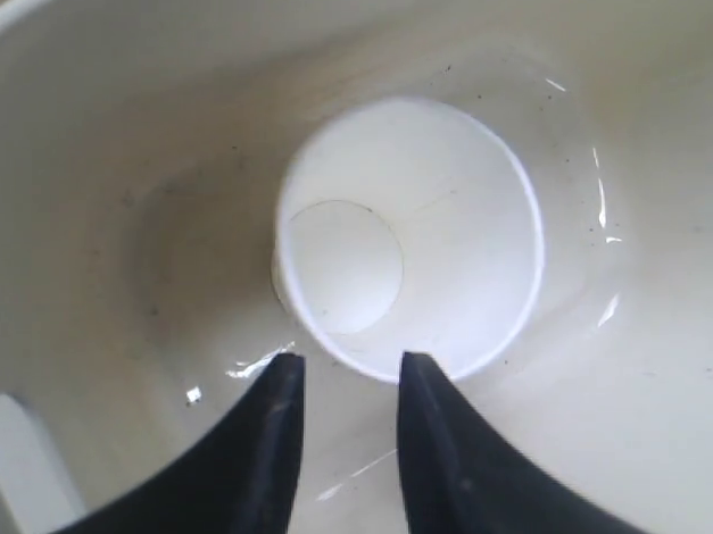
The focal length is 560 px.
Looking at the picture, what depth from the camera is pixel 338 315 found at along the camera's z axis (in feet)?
0.732

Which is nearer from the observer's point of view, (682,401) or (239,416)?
(239,416)

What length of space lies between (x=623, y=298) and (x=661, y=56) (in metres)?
0.106

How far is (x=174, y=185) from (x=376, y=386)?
0.114m

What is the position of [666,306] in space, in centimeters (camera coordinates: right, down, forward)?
(13.4, 1.7, 24.5)

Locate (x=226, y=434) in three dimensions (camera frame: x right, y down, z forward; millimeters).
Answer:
(-19, 25, 85)

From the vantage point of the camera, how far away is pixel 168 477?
0.073m

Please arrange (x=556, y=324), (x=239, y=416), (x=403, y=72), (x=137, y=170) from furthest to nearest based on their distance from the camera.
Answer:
(x=556, y=324) → (x=403, y=72) → (x=137, y=170) → (x=239, y=416)

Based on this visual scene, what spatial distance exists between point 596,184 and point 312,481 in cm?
18.2

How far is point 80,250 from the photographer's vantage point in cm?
19.3

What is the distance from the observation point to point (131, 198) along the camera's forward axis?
200 millimetres

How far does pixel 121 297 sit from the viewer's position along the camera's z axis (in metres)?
0.202

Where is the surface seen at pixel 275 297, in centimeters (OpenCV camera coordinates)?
(-3.2, 1.2, 22.0)

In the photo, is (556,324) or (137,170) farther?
(556,324)

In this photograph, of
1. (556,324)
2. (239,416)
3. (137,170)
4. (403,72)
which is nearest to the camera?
(239,416)

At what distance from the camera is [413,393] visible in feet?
0.336

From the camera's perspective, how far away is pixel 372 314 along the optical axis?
0.742 ft

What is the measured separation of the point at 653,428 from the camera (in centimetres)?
21.7

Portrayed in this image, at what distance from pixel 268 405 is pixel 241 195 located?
133 millimetres

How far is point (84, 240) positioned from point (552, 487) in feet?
0.567

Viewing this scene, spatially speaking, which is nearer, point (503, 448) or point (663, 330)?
point (503, 448)

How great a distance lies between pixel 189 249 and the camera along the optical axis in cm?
20.9

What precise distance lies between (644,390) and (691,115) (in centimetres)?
11.0
